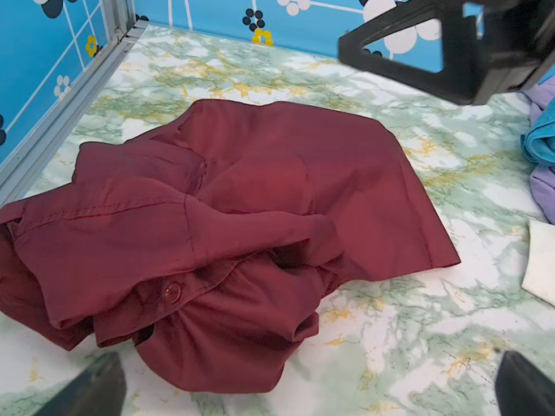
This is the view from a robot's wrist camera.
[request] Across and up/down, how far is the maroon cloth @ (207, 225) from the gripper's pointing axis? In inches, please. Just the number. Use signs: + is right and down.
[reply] -2.4, 2.5
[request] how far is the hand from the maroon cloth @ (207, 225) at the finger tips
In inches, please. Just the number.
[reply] 6.7
